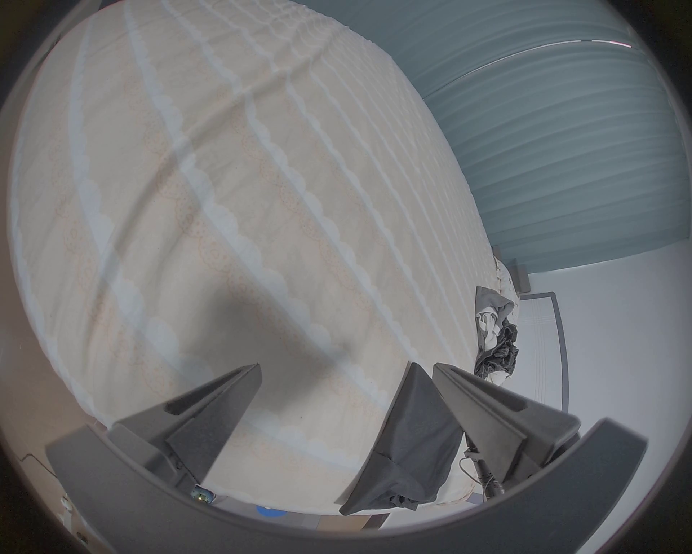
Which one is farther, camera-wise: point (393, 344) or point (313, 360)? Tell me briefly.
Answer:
Looks like point (393, 344).
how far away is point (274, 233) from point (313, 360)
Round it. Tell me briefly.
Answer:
Close to 10 cm.
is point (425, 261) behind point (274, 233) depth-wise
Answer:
Yes.
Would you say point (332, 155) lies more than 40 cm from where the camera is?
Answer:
No.
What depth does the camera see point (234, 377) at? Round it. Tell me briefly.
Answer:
It's about 7 cm away.
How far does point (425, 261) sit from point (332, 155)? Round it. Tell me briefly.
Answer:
Looks like 22 cm.
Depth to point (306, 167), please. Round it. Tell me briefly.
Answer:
17 cm from the camera.
